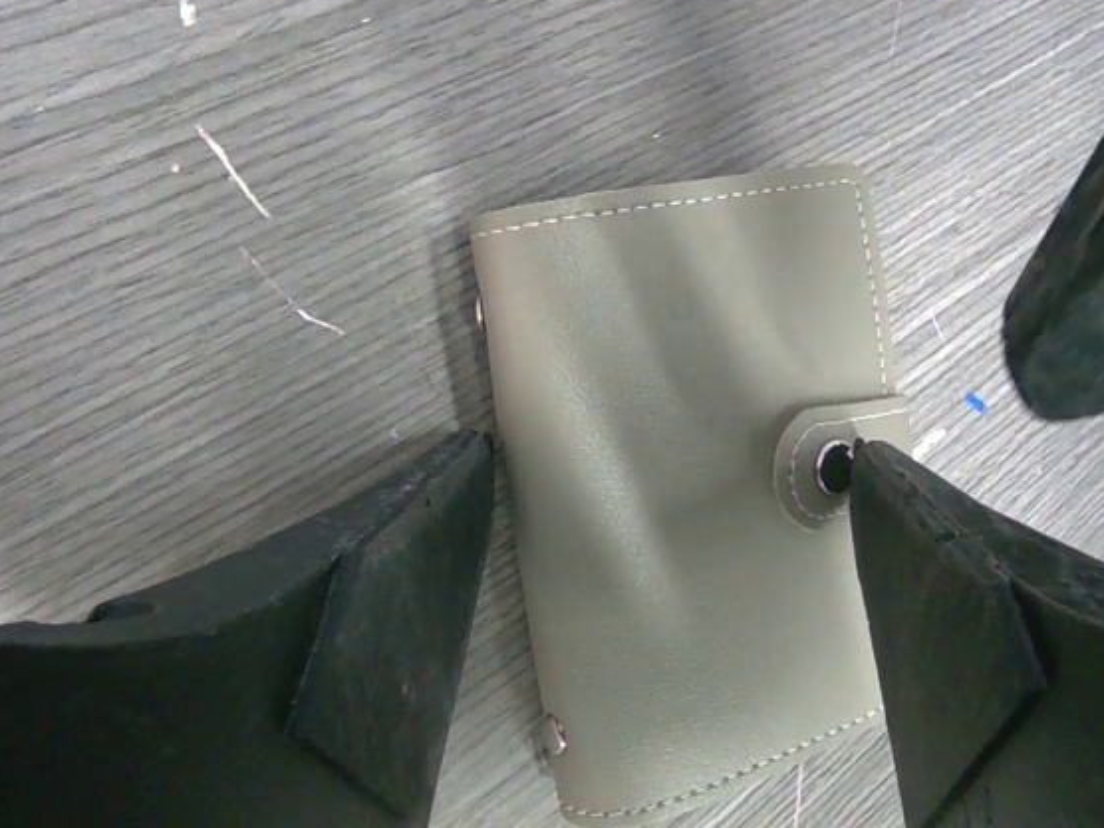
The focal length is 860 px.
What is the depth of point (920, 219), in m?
0.200
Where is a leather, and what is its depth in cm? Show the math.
Location: (684, 300)
Edges: (667, 187), (755, 776)
Size in pixels = sqrt((755 - 667)**2 + (776 - 187)**2) = 596 px
Real size ~ 10.2 cm
Depth = focal length * real size / size in pixels = 860 * 10.2 / 596 = 14.7 cm
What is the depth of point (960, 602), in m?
0.090
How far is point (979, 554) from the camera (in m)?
0.091
